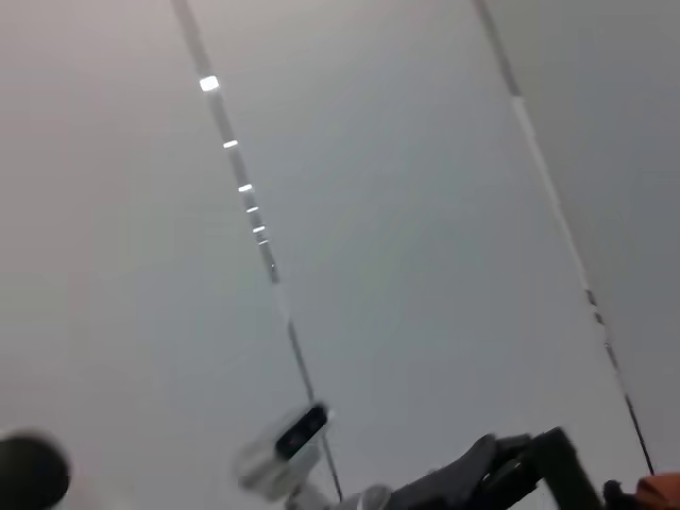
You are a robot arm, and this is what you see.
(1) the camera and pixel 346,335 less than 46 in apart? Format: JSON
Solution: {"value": true}
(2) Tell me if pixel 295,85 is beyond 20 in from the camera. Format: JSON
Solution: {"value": true}
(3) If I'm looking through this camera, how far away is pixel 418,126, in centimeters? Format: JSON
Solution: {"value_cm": 84.6}
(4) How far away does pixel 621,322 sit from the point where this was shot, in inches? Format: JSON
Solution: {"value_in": 32.4}
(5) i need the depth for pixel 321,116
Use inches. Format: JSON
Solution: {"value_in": 32.8}
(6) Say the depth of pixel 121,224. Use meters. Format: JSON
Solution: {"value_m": 0.797}
